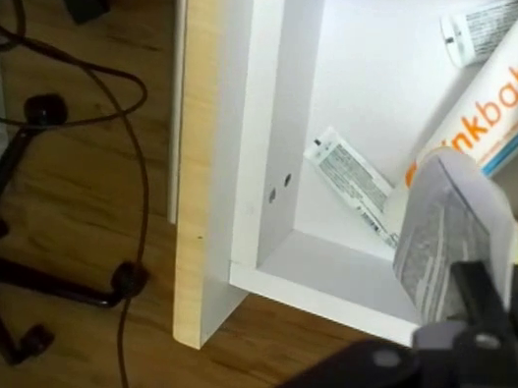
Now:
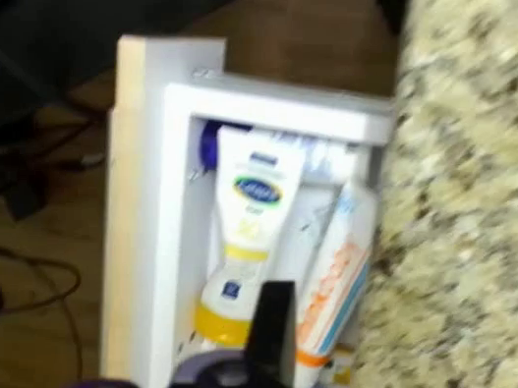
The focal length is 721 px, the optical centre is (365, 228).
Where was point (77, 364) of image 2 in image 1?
[142, 185]
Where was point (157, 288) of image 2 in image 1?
[248, 116]
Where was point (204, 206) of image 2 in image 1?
[312, 4]
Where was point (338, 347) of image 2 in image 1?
hidden
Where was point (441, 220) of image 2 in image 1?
out of view
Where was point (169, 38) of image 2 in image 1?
out of view
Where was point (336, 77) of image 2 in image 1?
out of view
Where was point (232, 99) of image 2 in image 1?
out of view
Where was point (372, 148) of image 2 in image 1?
out of view
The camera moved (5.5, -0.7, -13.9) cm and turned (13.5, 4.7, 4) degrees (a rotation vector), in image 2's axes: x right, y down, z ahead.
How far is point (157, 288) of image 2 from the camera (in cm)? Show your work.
In image 1: (248, 116)
Lens distortion: small
Without the rotation = (248, 116) rotated by (-13.5, -4.7, -4) degrees = (186, 297)
Disparity in x = 186 - 157 = 29 px
Pixels from centre = 186 - 365 = -179 px
Depth = (focal length × move right - pixels from centre × move ahead) / disparity = (721 × 5.5 - (-179) × (-13.9)) / 29 = (3965.5 - 2488.1) / 29 = 1477.4 / 29 = 50.9 cm
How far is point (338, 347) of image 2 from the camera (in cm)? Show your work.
In image 1: hidden, so can't triangulate
Depth by eye ≈ 53.9 cm
